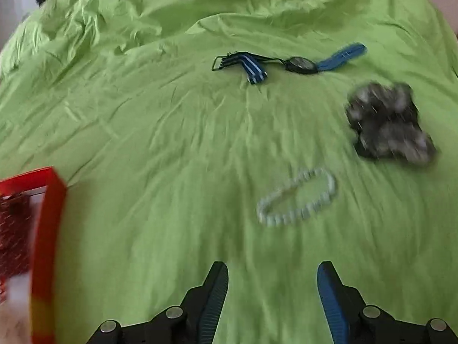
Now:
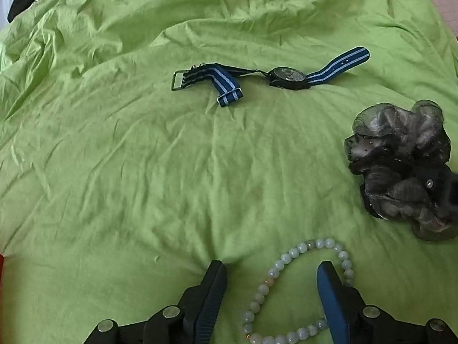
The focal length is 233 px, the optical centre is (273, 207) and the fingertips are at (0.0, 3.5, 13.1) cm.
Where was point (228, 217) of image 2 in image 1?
[258, 150]
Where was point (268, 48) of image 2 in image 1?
[286, 40]
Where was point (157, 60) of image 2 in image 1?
[195, 45]
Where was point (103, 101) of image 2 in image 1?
[155, 74]
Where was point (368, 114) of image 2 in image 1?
[359, 90]
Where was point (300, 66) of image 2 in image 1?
[311, 56]
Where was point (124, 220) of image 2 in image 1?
[184, 153]
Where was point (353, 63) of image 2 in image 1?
[352, 55]
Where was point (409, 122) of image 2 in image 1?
[389, 96]
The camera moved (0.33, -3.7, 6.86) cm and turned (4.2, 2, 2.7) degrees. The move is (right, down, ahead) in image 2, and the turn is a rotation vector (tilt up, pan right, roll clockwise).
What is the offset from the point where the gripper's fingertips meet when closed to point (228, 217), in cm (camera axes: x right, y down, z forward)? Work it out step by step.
Same point in image 1: (258, 150)
Lens distortion: small
Corrected for the turn = (258, 150) rotated by (-4.2, -2, -2.7) degrees = (248, 169)
Disparity in y = 169 - 217 = -48 px
Pixels from centre = 169 - 207 = -38 px
Depth = (focal length * move down - pixels from centre * move ahead) / disparity = (233 * (-3.7) - (-38) * 6.86) / (-48) = (-862.1 - (-260.68)) / (-48) = -601.42 / (-48) = 12.5 cm
Right of the camera = (x - centre x) * depth / focal length = (228 - 273) * 12.5 / 233 = -2.4 cm
Down from the camera = (y - centre y) * depth / focal length = (217 - 207) * 12.5 / 233 = 0.5 cm
Offset = (right, down, depth) - fingertips = (-2.4, 0.5, 12.5) - (0.0, 3.5, 13.1) = (-2.4, -3.0, -0.6) cm
Between the fingers? no
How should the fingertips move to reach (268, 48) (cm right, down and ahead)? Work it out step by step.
Same point in image 1: (286, 40)
Lens distortion: too large to triangulate
Depth by eye: about 24.7 cm
Right of the camera: about -0.7 cm
Down from the camera: about -20.2 cm
Offset = (right, down, depth) - fingertips = (-0.7, -20.2, 24.7) - (0.0, 3.5, 13.1) = (-0.7, -23.7, 11.6) cm
Between the fingers? no
